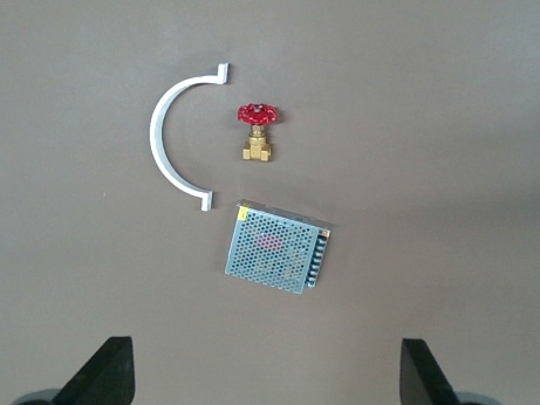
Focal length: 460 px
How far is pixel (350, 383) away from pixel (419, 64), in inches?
about 18.4 inches
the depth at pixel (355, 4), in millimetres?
about 562 millimetres
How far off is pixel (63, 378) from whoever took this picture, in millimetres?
about 747 millimetres
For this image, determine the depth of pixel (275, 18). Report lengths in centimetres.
about 58.0 centimetres
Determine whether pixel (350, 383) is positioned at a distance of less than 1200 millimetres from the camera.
yes
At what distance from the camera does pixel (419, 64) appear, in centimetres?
about 56.7 centimetres
